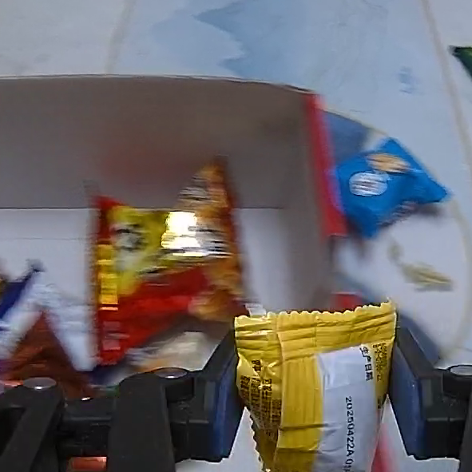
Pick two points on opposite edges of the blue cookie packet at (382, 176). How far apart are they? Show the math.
True size ≈ 5.1 cm
Endpoints: (369, 150), (403, 216)
Size in pixels = √((403 - 369)² + (216 - 150)²) = 74 px
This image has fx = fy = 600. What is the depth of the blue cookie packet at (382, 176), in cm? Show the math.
Distance = focal length · true size / size in pixels = 600 · 5.1 / 74 = 41.4 cm
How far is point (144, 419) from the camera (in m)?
0.084
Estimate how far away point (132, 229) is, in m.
0.303
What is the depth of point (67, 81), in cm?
28.7
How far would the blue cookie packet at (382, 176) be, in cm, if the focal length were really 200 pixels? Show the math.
Distance = focal length · true size / size in pixels = 200 · 5.1 / 74 = 13.8 cm
